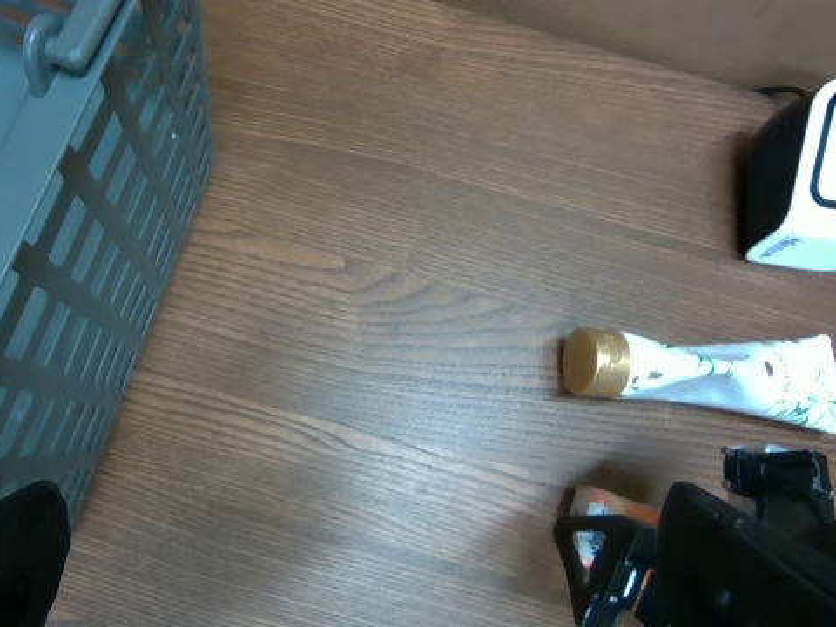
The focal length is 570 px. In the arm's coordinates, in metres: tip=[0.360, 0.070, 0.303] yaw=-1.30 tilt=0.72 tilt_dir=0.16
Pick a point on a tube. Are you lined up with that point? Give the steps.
Tube: pixel (770, 380)
Spot straight below the gripper: (308, 476)
Gap right in the picture ≈ 0.315 m
Gap up in the picture ≈ 0.065 m
Picture right, in the arm's axes = (cos(yaw), sin(yaw)) = (cos(-1.30), sin(-1.30)) = (0.267, -0.964)
Picture up, in the arm's axes = (-sin(yaw), cos(yaw)) = (0.964, 0.267)
Move = gap right * picture right + gap up * picture up = 0.315 * (0.267, -0.964) + 0.065 * (0.964, 0.267) = (0.147, -0.286) m
Goal = tip + move = (0.360, 0.070) + (0.147, -0.286) = (0.507, -0.216) m
Distance to move = sqrt(0.147^2 + (-0.286)^2) = 0.322 m
Lined up (within 0.02 m)? 0.322 >= 0.02, so no
